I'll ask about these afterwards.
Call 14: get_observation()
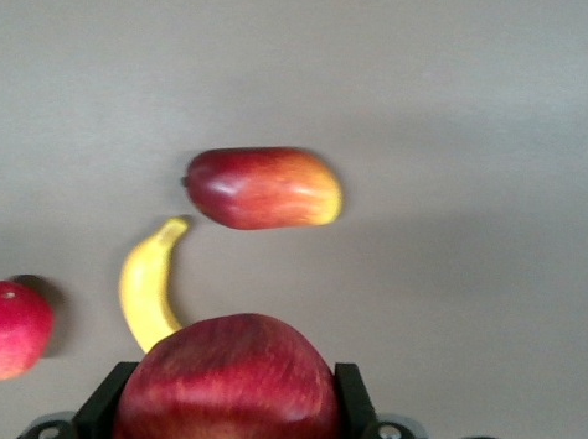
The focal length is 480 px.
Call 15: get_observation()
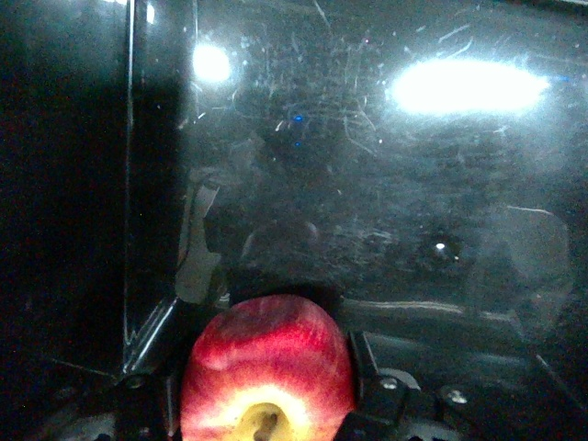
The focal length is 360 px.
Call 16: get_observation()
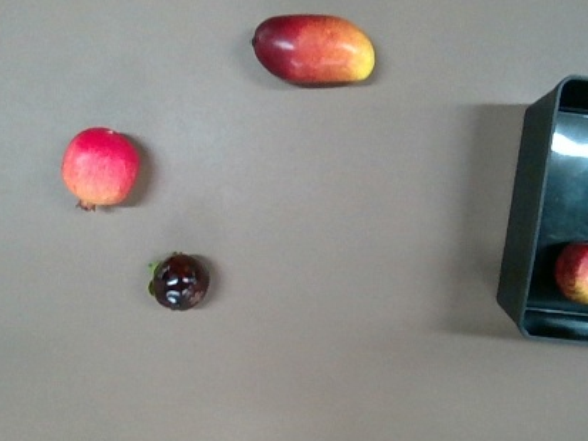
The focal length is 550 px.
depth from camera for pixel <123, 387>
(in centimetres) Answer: 63.7cm
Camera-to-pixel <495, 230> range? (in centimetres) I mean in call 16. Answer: 60.5cm
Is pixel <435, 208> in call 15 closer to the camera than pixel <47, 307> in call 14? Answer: yes
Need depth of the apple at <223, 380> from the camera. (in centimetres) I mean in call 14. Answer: 12.2cm
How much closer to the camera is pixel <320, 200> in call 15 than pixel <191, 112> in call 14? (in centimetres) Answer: 23.1cm
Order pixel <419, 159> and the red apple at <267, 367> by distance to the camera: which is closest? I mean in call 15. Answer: the red apple at <267, 367>
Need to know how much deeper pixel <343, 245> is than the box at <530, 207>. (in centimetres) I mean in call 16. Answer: 8.1cm
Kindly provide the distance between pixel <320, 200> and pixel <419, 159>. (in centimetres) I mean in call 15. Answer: 4.7cm
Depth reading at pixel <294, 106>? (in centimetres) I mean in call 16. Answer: 60.4cm
